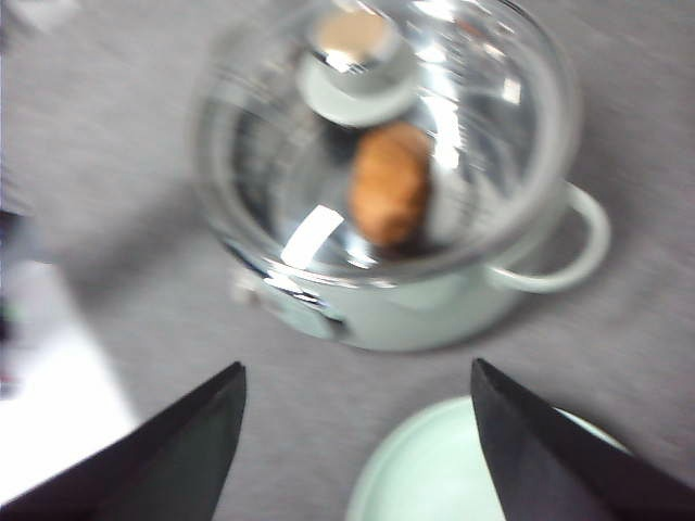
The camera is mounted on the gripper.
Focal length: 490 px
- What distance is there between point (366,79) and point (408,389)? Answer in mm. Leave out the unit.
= 224
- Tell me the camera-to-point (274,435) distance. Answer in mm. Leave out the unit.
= 373
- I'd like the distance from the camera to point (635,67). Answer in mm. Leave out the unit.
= 462
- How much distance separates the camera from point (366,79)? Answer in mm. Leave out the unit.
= 263
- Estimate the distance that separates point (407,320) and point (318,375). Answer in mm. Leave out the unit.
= 119
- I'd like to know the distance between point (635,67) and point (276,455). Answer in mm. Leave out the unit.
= 467
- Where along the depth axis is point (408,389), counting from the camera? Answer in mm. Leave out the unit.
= 370
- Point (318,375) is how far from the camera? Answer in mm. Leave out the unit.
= 387
